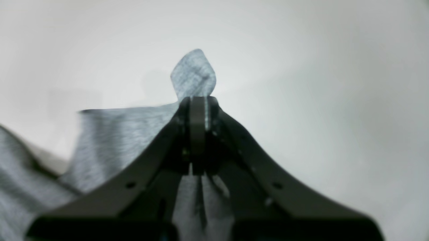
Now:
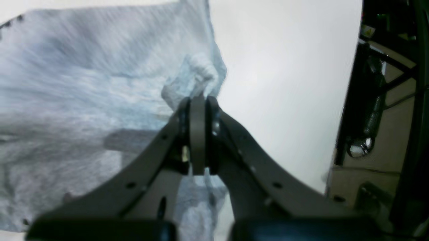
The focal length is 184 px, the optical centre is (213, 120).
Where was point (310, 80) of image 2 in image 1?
out of view
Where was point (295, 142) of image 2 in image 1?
out of view
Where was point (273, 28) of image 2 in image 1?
out of view
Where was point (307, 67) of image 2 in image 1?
out of view
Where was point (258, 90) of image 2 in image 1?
out of view
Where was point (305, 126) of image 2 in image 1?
out of view
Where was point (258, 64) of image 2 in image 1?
out of view
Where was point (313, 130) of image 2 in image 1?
out of view
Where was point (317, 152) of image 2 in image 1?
out of view
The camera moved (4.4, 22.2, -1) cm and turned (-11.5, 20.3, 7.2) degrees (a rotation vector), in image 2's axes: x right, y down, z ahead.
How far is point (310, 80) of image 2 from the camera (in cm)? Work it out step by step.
Match in image 1: out of view, so can't triangulate
Depth ≈ 29.0 cm
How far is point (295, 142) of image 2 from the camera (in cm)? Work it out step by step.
Match in image 1: out of view, so can't triangulate
Depth ≈ 29.3 cm
